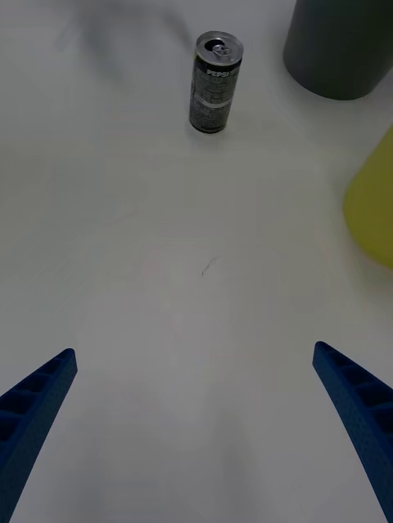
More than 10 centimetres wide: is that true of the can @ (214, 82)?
No.
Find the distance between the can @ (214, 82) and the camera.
34.7 centimetres.
